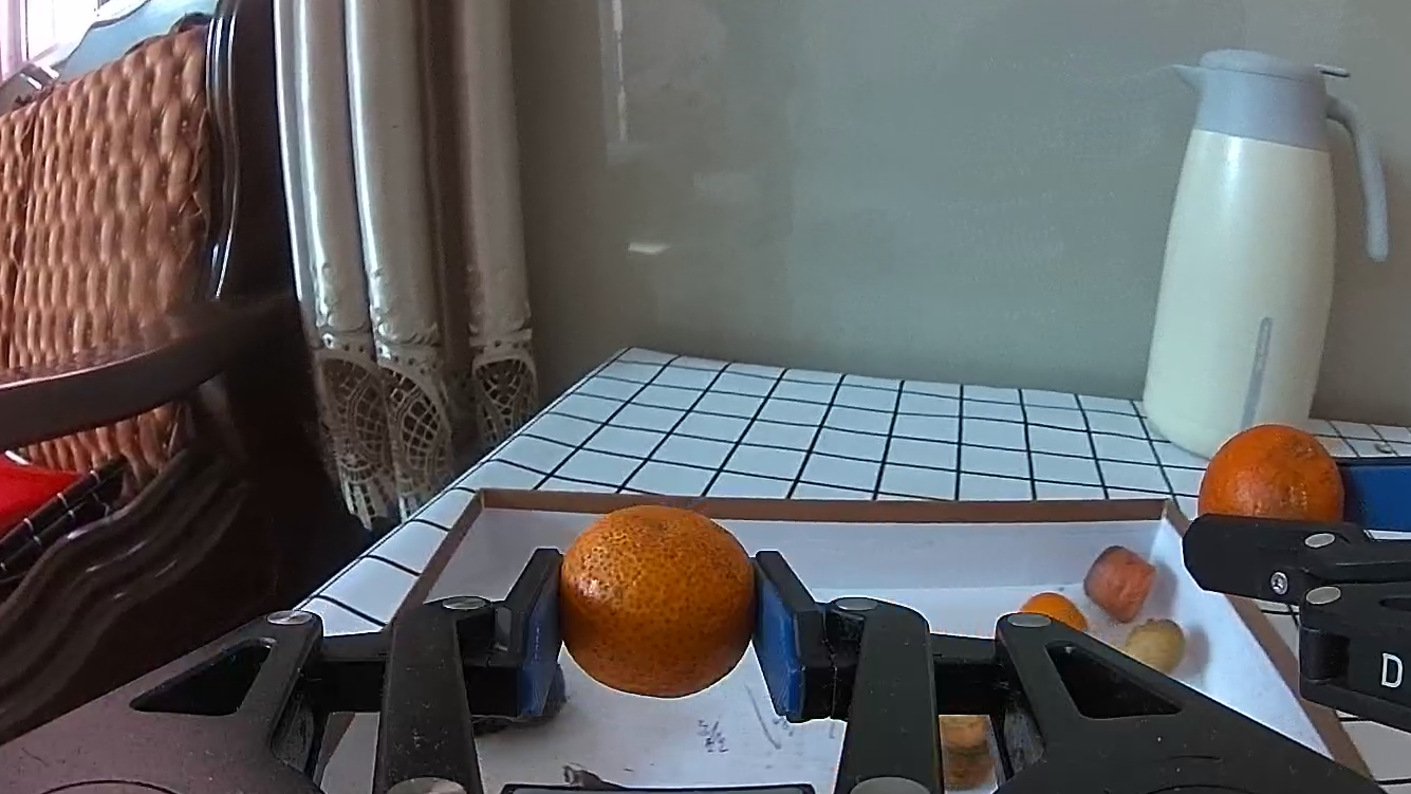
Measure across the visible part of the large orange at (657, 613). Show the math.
Actual size ≈ 3.5 cm
Edges: (657, 504), (657, 697)
Size in pixels = 697 - 504 = 193 px
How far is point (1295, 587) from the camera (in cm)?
12.2
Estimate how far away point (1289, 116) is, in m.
0.36
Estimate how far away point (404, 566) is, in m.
0.38
